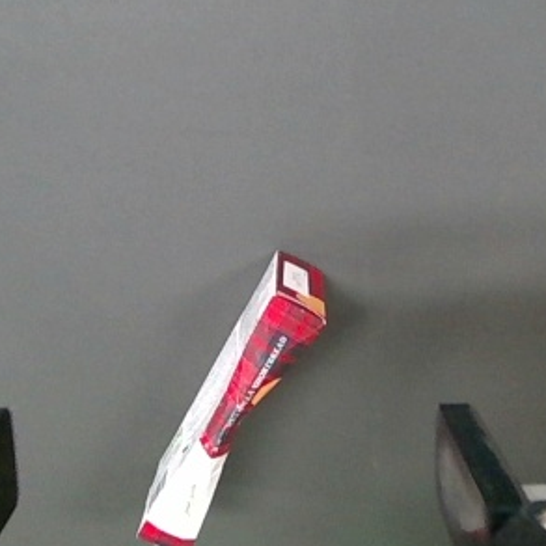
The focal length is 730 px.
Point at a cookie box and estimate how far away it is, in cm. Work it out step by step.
Location: (237, 397)
Edge pixels: (157, 544), (313, 266)
Apparent size = √((313 - 157)² + (544 - 266)²) = 319 px
Physical size ≈ 22.8 cm
Depth = focal length · physical size / apparent size = 730 · 22.8 / 319 = 52.2 cm
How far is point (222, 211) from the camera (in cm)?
56.7
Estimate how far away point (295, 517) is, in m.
0.621
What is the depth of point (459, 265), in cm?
57.8
